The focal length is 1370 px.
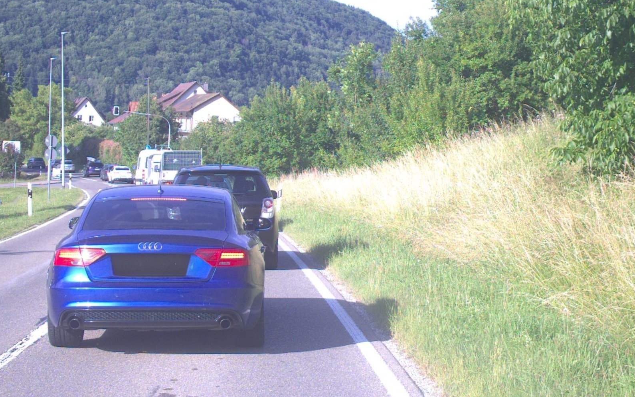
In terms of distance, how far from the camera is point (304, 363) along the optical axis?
10.8 meters

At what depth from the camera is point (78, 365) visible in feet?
34.8

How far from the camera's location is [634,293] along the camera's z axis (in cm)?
1235

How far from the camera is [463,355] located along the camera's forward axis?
34.4ft

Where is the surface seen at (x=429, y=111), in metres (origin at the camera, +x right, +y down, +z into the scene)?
(3.72, -2.89, 45.63)

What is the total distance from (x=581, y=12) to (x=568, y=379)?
14.1m

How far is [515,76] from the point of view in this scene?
51182mm

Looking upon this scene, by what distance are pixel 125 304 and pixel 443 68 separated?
44.4 meters

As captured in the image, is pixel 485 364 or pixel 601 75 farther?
pixel 601 75

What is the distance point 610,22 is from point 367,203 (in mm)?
13691

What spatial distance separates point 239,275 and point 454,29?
44.1 meters

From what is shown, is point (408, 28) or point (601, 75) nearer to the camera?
point (601, 75)

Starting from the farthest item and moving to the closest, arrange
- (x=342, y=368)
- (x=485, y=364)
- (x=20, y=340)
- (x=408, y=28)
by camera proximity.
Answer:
(x=408, y=28)
(x=20, y=340)
(x=342, y=368)
(x=485, y=364)

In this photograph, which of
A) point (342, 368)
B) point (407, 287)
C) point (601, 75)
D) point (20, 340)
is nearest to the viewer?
point (342, 368)

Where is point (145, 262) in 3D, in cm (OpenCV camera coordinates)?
(-135, 49, 1069)

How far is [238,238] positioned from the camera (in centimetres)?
1094

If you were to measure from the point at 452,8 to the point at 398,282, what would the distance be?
140 feet

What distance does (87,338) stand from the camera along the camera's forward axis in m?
11.3

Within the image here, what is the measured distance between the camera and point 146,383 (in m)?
9.70

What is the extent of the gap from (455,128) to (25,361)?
34.0 meters

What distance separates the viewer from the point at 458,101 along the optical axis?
4479 cm

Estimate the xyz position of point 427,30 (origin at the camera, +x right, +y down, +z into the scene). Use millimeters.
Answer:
(4740, -7174, 58901)

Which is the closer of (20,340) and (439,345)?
(439,345)
